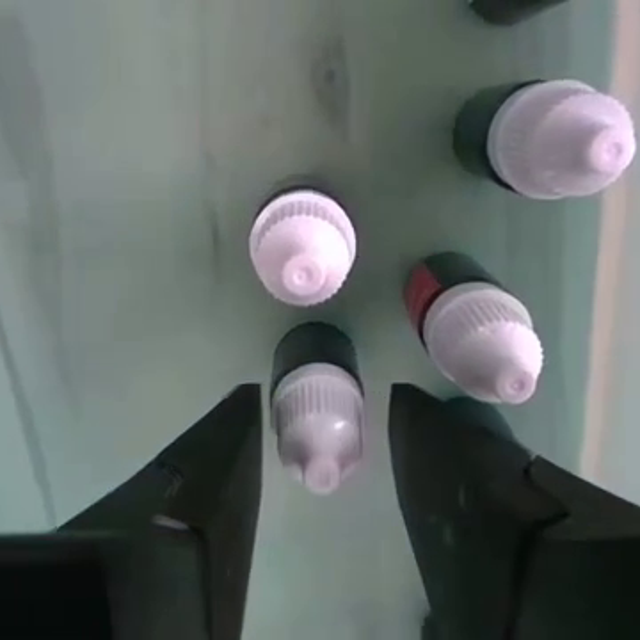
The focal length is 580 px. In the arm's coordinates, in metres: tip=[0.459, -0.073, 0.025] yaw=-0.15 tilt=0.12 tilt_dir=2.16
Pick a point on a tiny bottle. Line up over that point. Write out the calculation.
Tiny bottle: pixel (317, 390)
Where the gripper would land: (336, 414)
Error right in the picture ≈ -0.003 m
Error up in the picture ≈ 0.009 m
Picture right, in the arm's axes = (cos(yaw), sin(yaw)) = (cos(-0.15), sin(-0.15)) = (0.989, -0.149)
Picture up, in the arm's axes = (-sin(yaw), cos(yaw)) = (0.149, 0.989)
Move = error right * picture right + error up * picture up = -0.003 * (0.989, -0.149) + 0.009 * (0.149, 0.989) = (-0.002, 0.009) m
New position = tip + move = (0.459, -0.073) + (-0.002, 0.009) = (0.457, -0.064) m
Distance to move = sqrt((-0.002)^2 + 0.009^2) = 0.009 m
Lined up before moving (within 0.02 m)? 0.009 < 0.02, so yes
